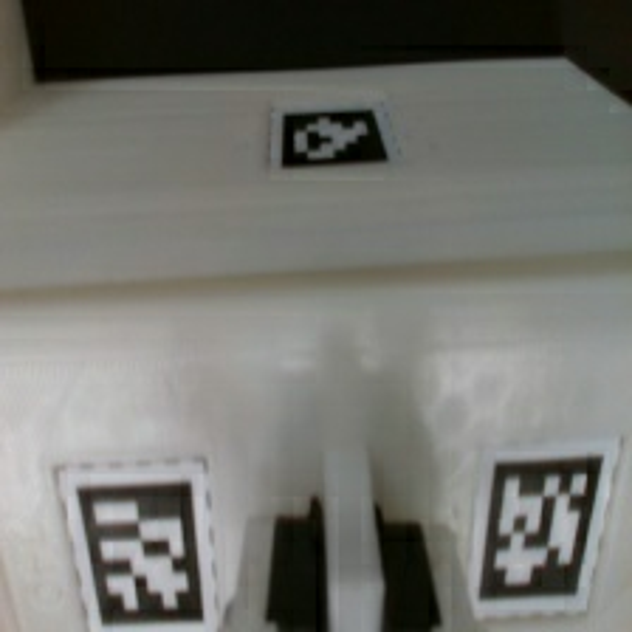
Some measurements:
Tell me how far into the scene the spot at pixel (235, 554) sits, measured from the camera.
It's 81 mm away.

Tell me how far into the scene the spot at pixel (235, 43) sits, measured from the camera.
It's 110 mm away.

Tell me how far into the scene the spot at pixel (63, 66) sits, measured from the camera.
It's 110 mm away.

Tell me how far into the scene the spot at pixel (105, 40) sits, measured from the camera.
It's 109 mm away.

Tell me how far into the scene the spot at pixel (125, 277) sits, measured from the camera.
It's 66 mm away.

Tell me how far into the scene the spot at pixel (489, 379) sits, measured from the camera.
It's 72 mm away.

